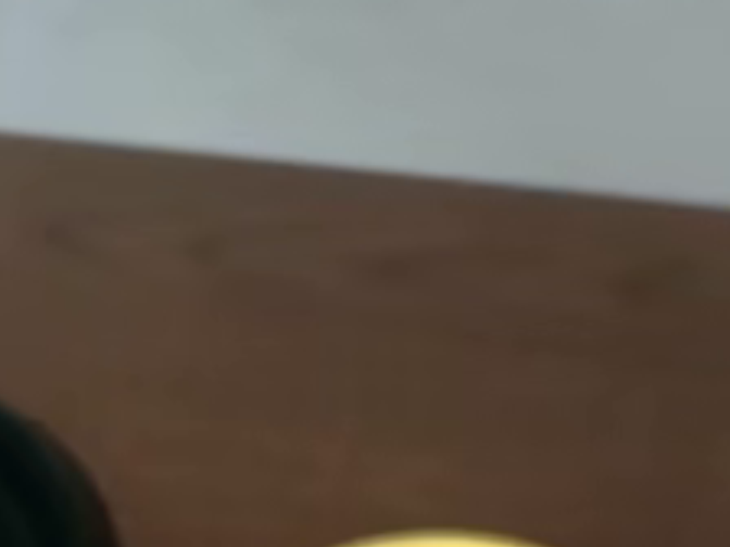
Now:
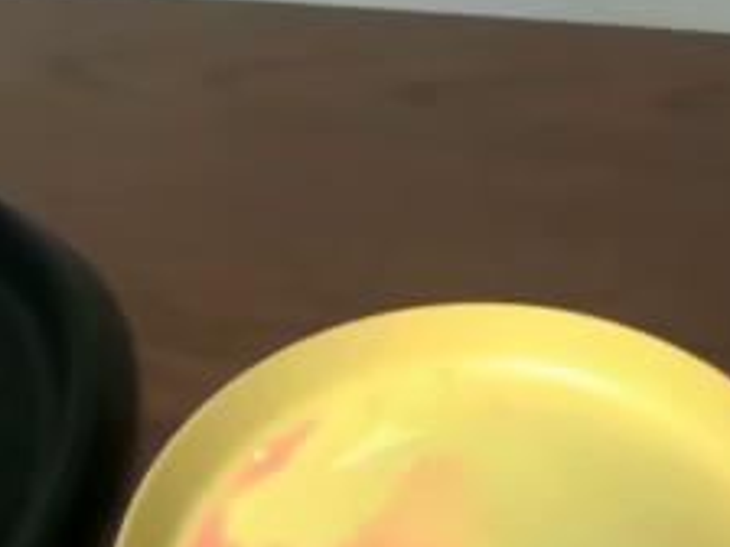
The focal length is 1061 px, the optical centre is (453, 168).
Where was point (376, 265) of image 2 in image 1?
[347, 465]
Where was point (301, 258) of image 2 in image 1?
[278, 457]
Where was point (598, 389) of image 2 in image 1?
out of view
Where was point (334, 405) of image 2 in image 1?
out of view
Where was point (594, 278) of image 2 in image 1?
[547, 481]
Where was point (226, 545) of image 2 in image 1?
out of view
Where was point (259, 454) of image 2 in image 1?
out of view
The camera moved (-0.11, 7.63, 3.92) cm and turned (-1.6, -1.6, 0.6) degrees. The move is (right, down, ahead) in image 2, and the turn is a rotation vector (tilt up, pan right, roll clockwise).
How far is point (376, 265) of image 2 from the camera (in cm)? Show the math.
Same point in image 1: (347, 465)
Lens distortion: small
Corrected for the turn = (347, 465) rotated by (1.6, 1.6, -0.6) degrees = (380, 434)
Parallax in y = 434 − 265 = 169 px
Pixels from centre = 434 − 168 = 266 px
Depth = (focal length × move down − pixels from centre × move ahead) ÷ parallax = (1061 × 7.63 − 266 × 3.92) ÷ 169 = (8095.43 − 1042.72) ÷ 169 = 7052.71 ÷ 169 = 41.7 cm
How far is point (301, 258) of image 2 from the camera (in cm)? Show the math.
Same point in image 1: (278, 457)
Lens distortion: small
Corrected for the turn = (278, 457) rotated by (1.6, 1.6, -0.6) degrees = (312, 426)
Parallax in y = 426 − 258 = 168 px
Pixels from centre = 426 − 168 = 258 px
Depth = (focal length × move down − pixels from centre × move ahead) ÷ parallax = (1061 × 7.63 − 258 × 3.92) ÷ 168 = (8095.43 − 1011.36) ÷ 168 = 7084.07 ÷ 168 = 42.2 cm
